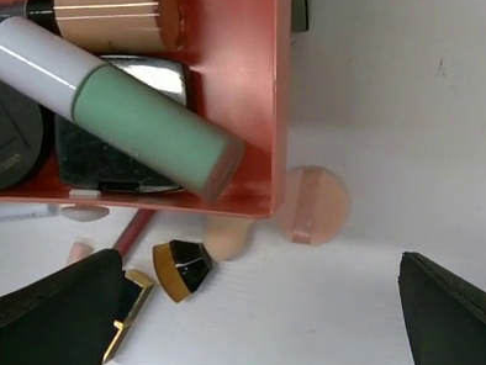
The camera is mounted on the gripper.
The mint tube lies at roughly 8.0 inches from the camera.
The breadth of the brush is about 1.6 inches.
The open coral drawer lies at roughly 7.6 inches from the camera.
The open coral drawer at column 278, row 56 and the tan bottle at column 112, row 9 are 3.2 inches apart.
